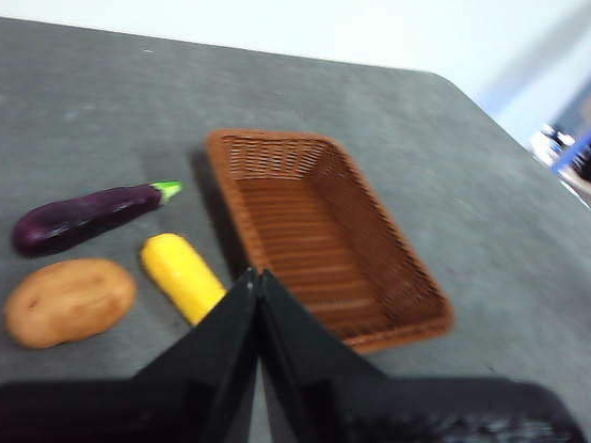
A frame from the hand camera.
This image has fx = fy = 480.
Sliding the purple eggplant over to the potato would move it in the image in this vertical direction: down.
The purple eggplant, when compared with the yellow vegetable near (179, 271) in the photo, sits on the left.
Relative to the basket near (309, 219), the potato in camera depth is closer.
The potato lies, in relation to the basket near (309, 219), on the left side of it in the image.
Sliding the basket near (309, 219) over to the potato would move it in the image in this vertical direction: down.
